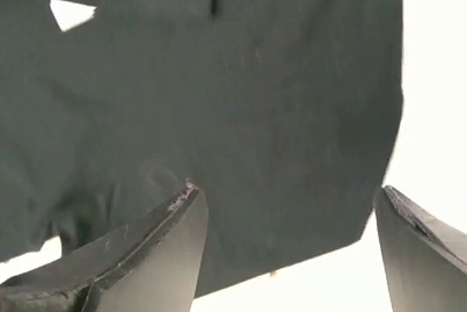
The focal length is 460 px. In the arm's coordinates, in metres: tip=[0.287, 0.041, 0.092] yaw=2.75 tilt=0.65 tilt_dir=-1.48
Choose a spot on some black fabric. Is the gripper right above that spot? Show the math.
Black fabric: at (235, 63)
Where the gripper would land: (346, 128)
Offset right in the image: about -0.058 m
Offset up in the image: about 0.029 m
Image right, in the arm's axes = (cos(yaw), sin(yaw)) = (cos(2.75), sin(2.75)) = (-0.924, 0.382)
Image up, in the arm's axes = (-sin(yaw), cos(yaw)) = (-0.382, -0.924)
Move = offset right * image right + offset up * image up = -0.058 * (-0.924, 0.382) + 0.029 * (-0.382, -0.924) = (0.043, -0.049) m
Target = tip + move = (0.287, 0.041) + (0.043, -0.049) = (0.330, -0.008) m
Length of the move = sqrt(0.043^2 + (-0.049)^2) = 0.065 m
Lined up (within 0.02 m)? 0.065 >= 0.02, so no
